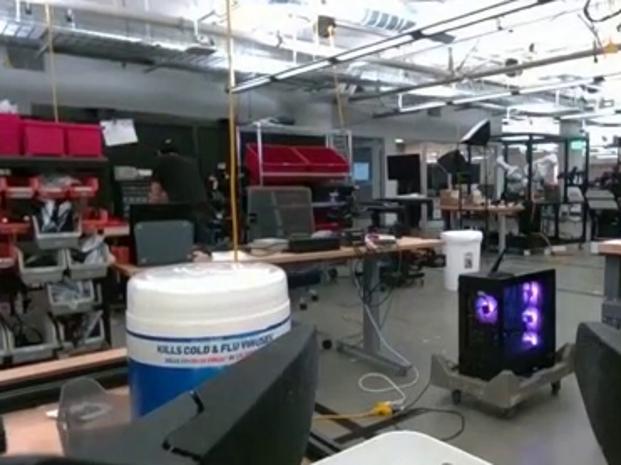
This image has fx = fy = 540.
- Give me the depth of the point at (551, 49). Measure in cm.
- 504.5 cm
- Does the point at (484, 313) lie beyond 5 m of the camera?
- nope
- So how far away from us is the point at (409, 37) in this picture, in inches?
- 195.3 in
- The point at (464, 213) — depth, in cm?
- 471.1 cm
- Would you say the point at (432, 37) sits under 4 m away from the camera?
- nope
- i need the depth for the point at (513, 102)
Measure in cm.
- 524.8 cm
